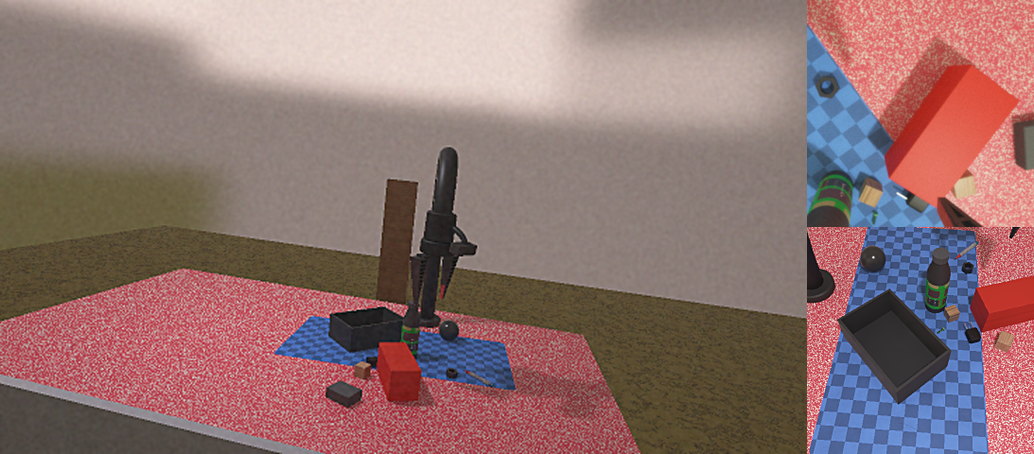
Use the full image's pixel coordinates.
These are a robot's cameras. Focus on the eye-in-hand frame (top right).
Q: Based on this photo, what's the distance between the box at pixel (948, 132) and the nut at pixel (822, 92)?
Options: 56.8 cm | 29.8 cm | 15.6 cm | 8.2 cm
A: 15.6 cm
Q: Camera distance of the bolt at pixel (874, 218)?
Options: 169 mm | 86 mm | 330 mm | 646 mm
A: 330 mm
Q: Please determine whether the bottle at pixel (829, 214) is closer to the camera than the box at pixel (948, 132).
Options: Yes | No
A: Yes
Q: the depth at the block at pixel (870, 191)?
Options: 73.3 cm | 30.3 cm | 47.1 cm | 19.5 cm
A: 30.3 cm
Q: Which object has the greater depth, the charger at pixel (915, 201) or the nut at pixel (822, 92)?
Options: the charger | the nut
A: the charger
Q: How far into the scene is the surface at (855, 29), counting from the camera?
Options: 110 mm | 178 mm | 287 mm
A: 287 mm
